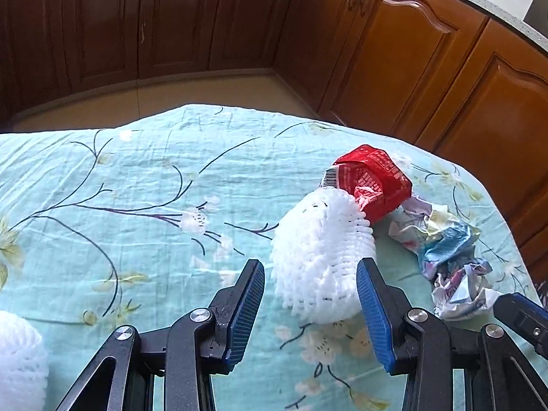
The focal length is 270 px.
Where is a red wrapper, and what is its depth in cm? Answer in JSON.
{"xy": [365, 173], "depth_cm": 20.9}
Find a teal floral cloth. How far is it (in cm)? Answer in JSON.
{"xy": [101, 230], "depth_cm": 14.9}
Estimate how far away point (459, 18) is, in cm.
51.6
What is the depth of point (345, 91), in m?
0.962
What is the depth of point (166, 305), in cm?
13.7
